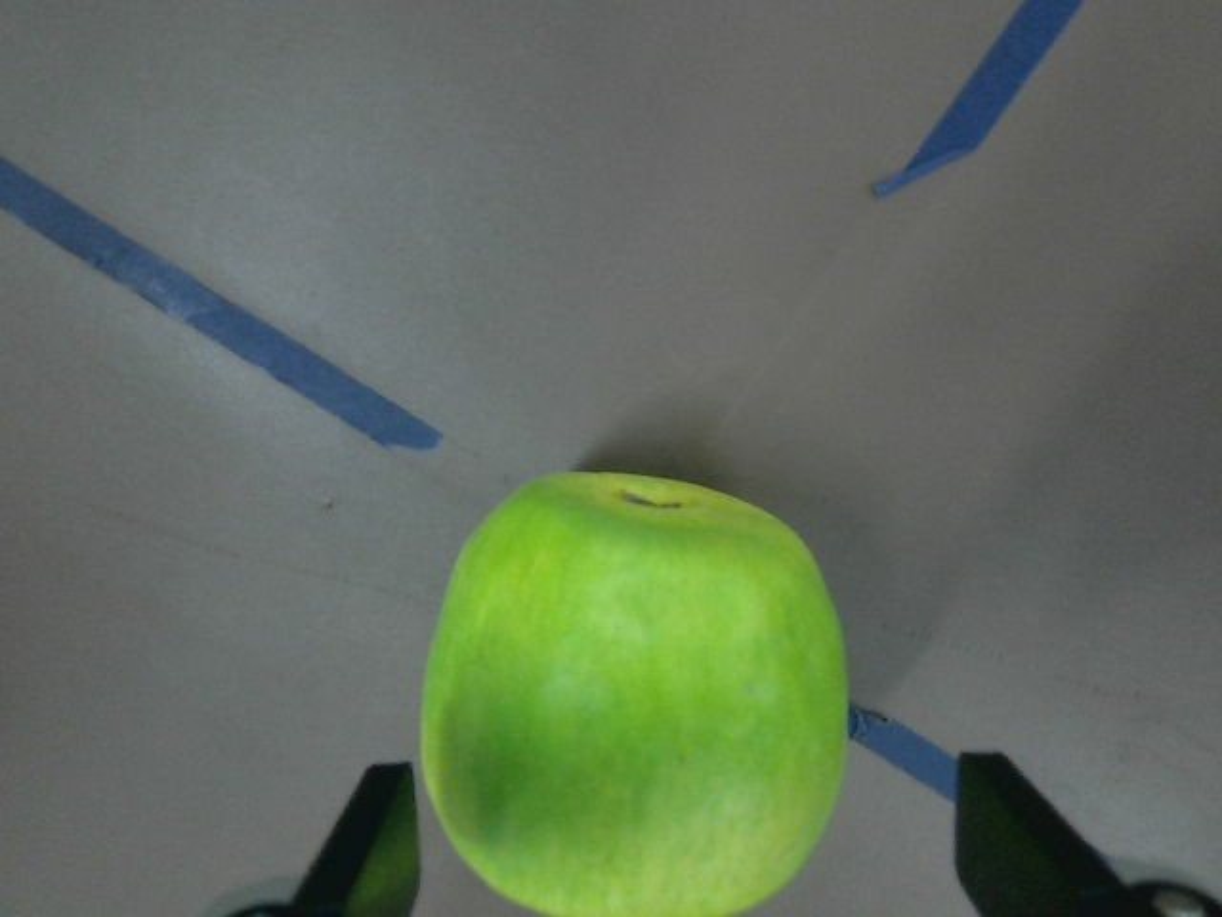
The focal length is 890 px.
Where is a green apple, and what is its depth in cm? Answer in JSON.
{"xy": [634, 740], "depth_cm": 13.7}
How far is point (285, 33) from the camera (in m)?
0.182
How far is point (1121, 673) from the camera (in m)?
0.207
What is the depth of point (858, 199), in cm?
18.5
